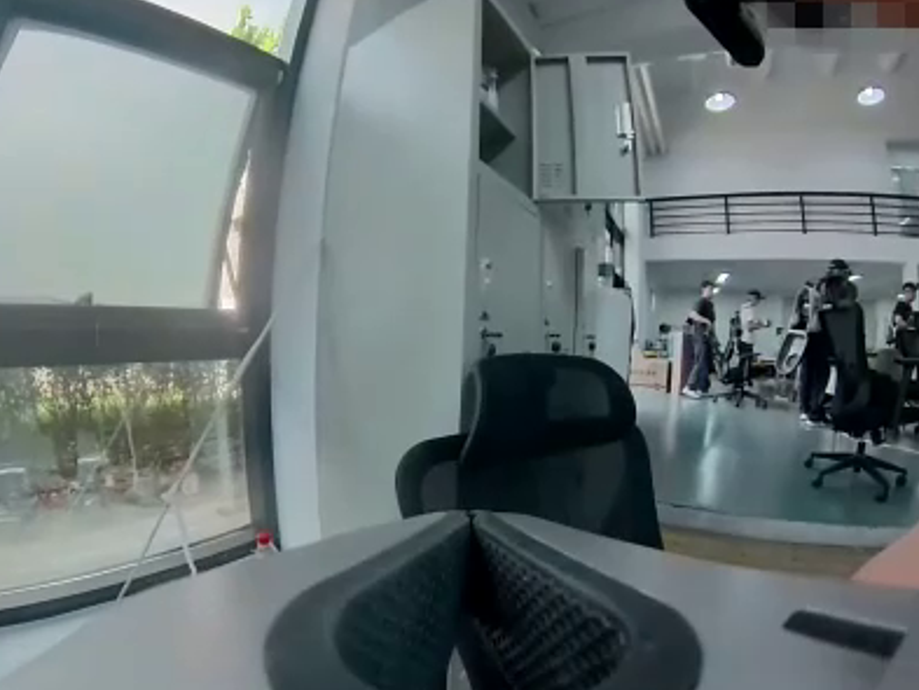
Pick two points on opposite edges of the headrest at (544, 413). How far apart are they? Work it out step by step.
Physical span: about 17.0 cm
Edge pixels: (535, 354), (550, 451)
Apparent span = sqrt((550 - 535)^2 + (451 - 354)^2) = 98 px
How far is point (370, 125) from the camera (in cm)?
70.3
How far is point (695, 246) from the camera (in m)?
5.494
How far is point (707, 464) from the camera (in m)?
2.107
